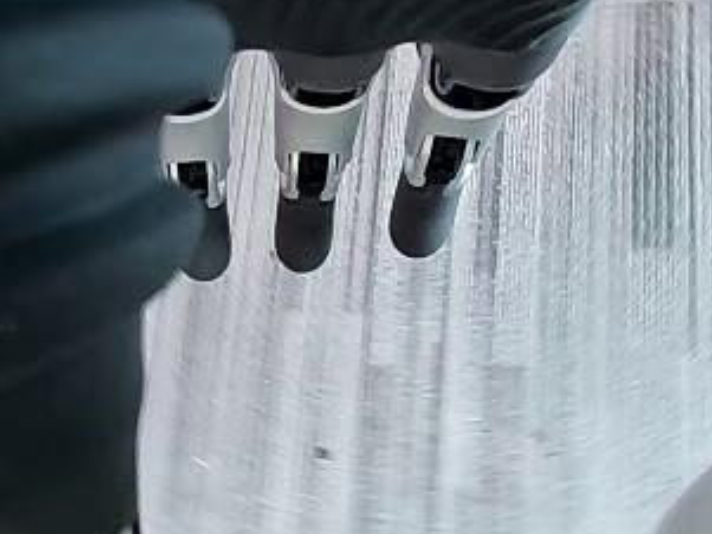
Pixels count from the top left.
Judging by eye, the spot at 303,157 is 16.2 cm from the camera.
Taking depth into account, the spot at 583,511 and the spot at 668,62 are 36.8 cm apart.
Judging by eye, the spot at 441,313 is 59.8 cm from the camera.
Of the spot at 668,62 and the spot at 5,348, the camera is farther from the spot at 668,62.
Relative to the camera, the spot at 552,168 sits at a depth of 62.6 cm.
The spot at 441,313 and the spot at 552,168 sit about 15.1 cm from each other.
The real-world distance between the spot at 303,157 and the spot at 398,324 is approximately 44.5 cm.
The depth of the spot at 583,511 is 54.6 cm.
